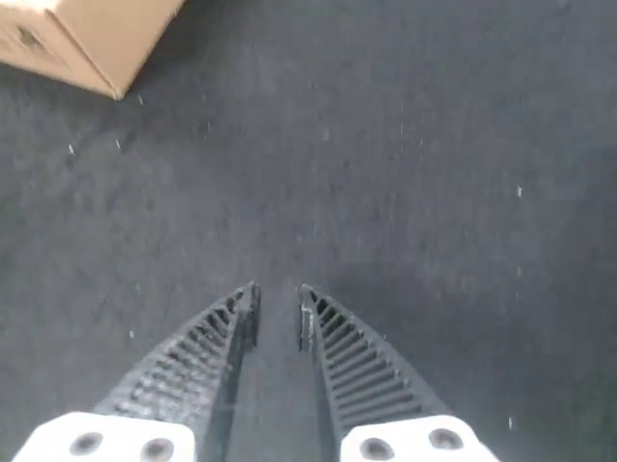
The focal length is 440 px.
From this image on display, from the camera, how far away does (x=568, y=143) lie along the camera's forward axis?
0.163 meters

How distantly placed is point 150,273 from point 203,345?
0.082m

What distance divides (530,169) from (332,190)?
2.90 inches

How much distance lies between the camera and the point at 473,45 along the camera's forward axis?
0.584ft

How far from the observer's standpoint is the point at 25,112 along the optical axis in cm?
20.3

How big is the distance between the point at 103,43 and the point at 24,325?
0.118m

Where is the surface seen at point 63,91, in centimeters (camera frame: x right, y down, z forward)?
(-11.1, -6.2, 20.3)

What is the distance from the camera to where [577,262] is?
153 millimetres

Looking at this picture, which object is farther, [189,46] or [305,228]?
[189,46]

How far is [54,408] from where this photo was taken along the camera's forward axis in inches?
6.54

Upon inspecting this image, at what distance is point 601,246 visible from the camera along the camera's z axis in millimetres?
153

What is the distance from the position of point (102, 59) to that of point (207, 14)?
0.172 feet

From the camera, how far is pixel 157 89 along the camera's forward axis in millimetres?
195

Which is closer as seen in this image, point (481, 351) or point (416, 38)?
point (481, 351)

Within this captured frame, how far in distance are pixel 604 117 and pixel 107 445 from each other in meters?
0.187

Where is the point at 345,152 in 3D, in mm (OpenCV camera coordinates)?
(17, -30, 175)

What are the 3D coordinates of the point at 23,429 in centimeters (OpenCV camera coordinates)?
(-10.6, 7.8, 16.6)

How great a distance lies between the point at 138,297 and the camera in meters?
0.173

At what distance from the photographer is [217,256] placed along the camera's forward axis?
0.172 meters

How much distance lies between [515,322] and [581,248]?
0.116 ft

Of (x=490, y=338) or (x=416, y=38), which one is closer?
(x=490, y=338)
